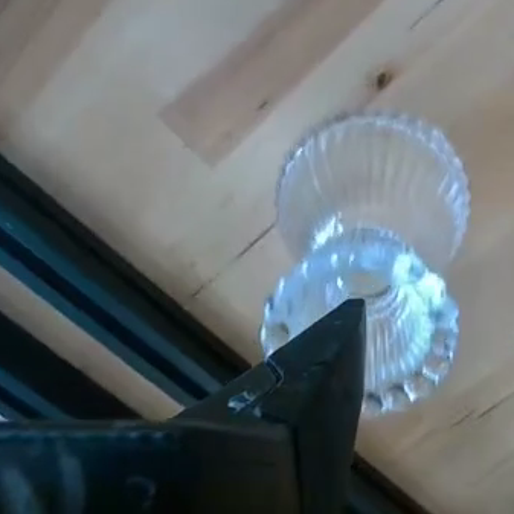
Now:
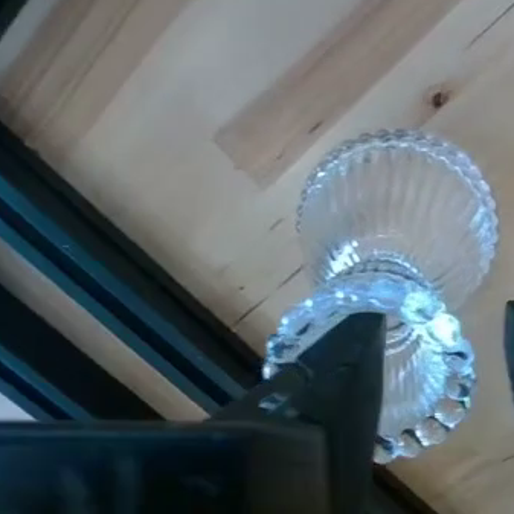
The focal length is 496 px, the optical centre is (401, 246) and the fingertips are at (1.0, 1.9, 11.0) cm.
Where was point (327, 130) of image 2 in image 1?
[274, 108]
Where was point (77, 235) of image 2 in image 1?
[18, 213]
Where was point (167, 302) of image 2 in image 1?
[117, 282]
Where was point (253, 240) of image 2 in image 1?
[205, 216]
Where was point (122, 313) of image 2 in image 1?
[72, 294]
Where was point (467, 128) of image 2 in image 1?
[416, 107]
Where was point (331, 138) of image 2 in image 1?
[282, 116]
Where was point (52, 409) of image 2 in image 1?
[19, 405]
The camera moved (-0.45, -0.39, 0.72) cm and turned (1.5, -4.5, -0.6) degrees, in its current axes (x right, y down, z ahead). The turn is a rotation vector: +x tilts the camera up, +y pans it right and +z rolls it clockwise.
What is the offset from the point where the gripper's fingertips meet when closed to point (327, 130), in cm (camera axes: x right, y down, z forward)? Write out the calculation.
Match in image 1: (274, 108)
Lens distortion: small
Without the rotation = (274, 108) rotated by (-1.5, 4.5, 0.6) degrees = (317, 123)
Shift in x = 317 - 327 = -10 px
Pixels from centre = 317 - 401 = -84 px
Depth = (focal length * move right - pixels from centre * move ahead) / shift = (496 * (-0.45) - (-84) * 0.72) / (-10) = (-223.2 - (-60.48)) / (-10) = -162.72 / (-10) = 16.3 cm
Right of the camera = (x - centre x) * depth / focal length = (327 - 401) * 16.3 / 496 = -2.4 cm
Down from the camera = (y - centre y) * depth / focal length = (130 - 246) * 16.3 / 496 = -3.8 cm
From the fingertips = (right, down, depth) - fingertips = (-2.4, -3.8, 16.3) - (1.0, 1.9, 11.0) = (-3.4, -5.7, 5.3) cm
Between the fingers? no
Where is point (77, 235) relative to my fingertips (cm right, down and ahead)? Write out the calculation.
Match in image 1: (18, 213)
Lens distortion: small
Without the rotation = (18, 213) rotated by (-1.5, 4.5, 0.6) degrees = (77, 224)
Shift in y = 224 - 235 = -11 px
Pixels from centre = 224 - 246 = -22 px
Depth = (focal length * move down - pixels from centre * move ahead) / shift = (496 * (-0.39) - (-22) * 0.72) / (-11) = (-193.44 - (-15.84)) / (-11) = -177.6 / (-11) = 16.1 cm
Right of the camera ~ -10.7 cm
Down from the camera ~ -0.4 cm
From the fingertips = (right, down, depth) - fingertips = (-10.7, -0.4, 16.1) - (1.0, 1.9, 11.0) = (-11.7, -2.3, 5.1) cm
Between the fingers? no
